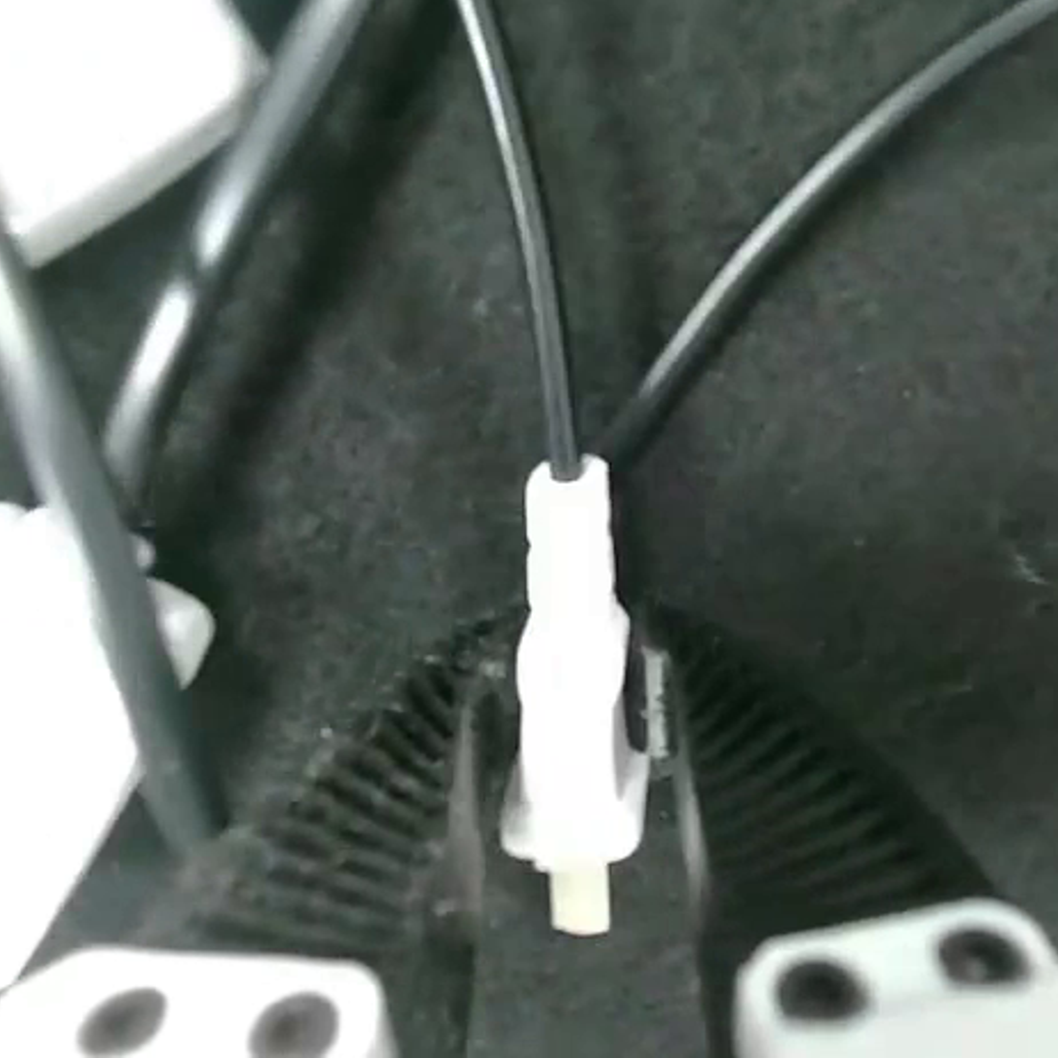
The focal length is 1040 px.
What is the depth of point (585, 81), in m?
0.097
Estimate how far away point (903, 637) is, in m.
0.121
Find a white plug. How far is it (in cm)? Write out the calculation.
Location: (35, 743)
Endpoints: (37, 509), (37, 944)
Size in the image = 944 - 509 = 435 px
True size: about 4.8 cm
Distance from the camera = focal length * true size / size in the image = 1040 * 4.8 / 435 = 11.5 cm
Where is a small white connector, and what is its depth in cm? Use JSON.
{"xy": [580, 782], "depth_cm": 11.3}
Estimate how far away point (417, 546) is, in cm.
11.6
